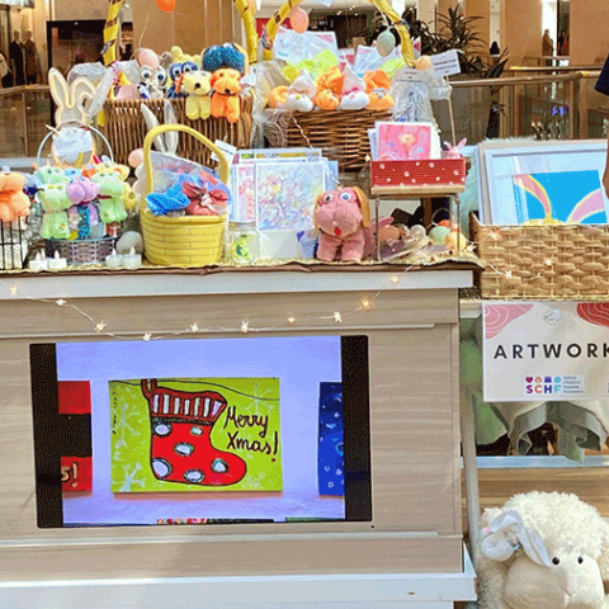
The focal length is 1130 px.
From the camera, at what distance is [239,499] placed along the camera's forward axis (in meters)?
2.47

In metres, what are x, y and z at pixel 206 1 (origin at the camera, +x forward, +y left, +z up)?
(2.67, 0.24, 0.72)

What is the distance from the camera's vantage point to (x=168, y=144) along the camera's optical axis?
261cm

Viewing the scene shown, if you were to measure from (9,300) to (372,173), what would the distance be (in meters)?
0.80

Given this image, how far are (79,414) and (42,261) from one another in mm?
333

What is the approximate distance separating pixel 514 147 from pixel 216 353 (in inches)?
33.3

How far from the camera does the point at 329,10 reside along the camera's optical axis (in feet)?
8.67

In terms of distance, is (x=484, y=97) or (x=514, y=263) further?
(x=484, y=97)

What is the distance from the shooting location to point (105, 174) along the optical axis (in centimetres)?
240

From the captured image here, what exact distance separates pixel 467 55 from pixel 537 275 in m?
0.67

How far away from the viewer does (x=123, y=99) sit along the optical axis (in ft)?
8.64

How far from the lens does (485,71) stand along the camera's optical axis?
2.83 m

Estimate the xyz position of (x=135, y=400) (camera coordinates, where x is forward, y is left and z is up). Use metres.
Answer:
(2.43, 0.36, -0.20)

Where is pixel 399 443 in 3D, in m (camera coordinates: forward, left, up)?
(2.40, -0.20, -0.29)

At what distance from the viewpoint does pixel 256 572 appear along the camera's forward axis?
2473mm

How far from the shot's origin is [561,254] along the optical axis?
2368 mm

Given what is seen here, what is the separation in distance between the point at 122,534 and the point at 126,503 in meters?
0.07

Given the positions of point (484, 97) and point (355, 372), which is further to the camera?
point (484, 97)

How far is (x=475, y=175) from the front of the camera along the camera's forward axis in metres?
2.69

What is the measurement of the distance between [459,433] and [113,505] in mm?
754
